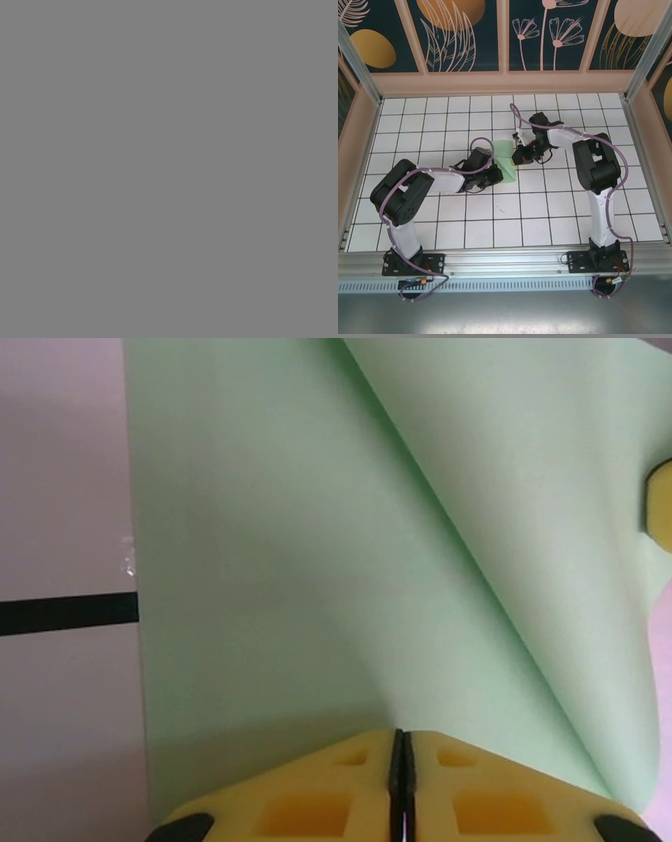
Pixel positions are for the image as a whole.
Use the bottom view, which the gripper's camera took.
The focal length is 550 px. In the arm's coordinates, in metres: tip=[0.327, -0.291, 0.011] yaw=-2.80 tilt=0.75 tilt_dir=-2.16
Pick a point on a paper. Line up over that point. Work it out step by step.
Paper: at (301, 496)
Where the gripper would land: (392, 750)
Offset right in the picture: about -0.017 m
Offset up in the picture: about 0.043 m
Picture right, in the arm's axes = (cos(yaw), sin(yaw)) = (cos(-2.80), sin(-2.80)) = (-0.942, -0.335)
Picture up, in the arm's axes = (-sin(yaw), cos(yaw)) = (0.335, -0.942)
Move = offset right * picture right + offset up * picture up = -0.017 * (-0.942, -0.335) + 0.043 * (0.335, -0.942) = (0.030, -0.035) m
Goal = tip + move = (0.327, -0.291) + (0.030, -0.035) = (0.357, -0.326) m
Distance to move = sqrt(0.030^2 + (-0.035)^2) = 0.046 m
Already lined up (within 0.02 m)? 0.046 >= 0.02, so no
